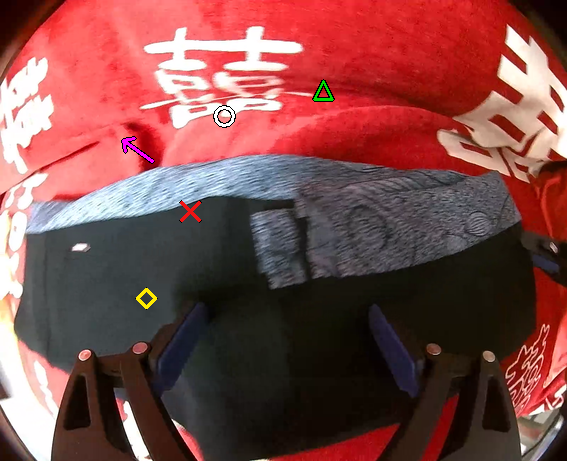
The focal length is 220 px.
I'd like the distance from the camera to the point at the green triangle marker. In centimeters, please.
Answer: about 18.5 cm
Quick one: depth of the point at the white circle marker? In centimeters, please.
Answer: about 21.2 cm
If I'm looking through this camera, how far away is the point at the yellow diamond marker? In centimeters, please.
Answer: about 12.9 cm
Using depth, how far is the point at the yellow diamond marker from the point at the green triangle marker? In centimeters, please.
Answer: about 24.7 cm
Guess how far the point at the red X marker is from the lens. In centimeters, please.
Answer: about 14.2 cm
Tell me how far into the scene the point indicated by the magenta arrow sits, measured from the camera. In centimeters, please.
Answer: about 19.2 cm
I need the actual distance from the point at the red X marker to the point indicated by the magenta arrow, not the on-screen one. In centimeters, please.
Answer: about 17.2 cm
